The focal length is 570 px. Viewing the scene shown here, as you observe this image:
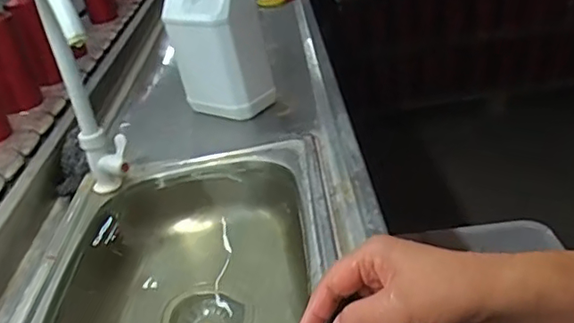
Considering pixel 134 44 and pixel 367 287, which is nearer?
pixel 367 287

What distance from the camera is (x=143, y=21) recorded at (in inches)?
51.57

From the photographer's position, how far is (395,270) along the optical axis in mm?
351

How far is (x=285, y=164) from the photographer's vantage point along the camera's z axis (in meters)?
0.800

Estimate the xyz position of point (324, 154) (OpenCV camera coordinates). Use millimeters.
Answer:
(53, -10, 792)

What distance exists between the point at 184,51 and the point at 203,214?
0.299 meters

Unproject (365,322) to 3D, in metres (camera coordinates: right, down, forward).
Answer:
(0.049, 0.100, 0.349)

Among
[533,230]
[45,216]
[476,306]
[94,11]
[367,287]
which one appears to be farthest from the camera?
[94,11]

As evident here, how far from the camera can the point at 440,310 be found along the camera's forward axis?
13.07 inches

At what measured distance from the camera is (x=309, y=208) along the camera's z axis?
0.687 meters

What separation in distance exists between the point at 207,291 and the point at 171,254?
0.284ft

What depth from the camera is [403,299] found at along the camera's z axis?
13.09 inches

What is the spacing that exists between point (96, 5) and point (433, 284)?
1.614 m

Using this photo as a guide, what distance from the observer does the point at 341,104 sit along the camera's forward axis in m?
0.898

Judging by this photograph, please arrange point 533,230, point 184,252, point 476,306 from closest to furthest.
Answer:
1. point 476,306
2. point 184,252
3. point 533,230

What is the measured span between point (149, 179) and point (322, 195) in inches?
10.89

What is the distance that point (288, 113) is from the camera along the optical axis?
92.8 cm

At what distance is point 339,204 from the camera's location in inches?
26.67

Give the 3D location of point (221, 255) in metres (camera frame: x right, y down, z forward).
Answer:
(-0.084, 0.122, 0.726)

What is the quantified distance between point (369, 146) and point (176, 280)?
1.305 metres

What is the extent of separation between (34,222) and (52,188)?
6.6 centimetres

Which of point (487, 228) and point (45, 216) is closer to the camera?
point (45, 216)

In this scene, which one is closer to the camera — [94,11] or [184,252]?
[184,252]
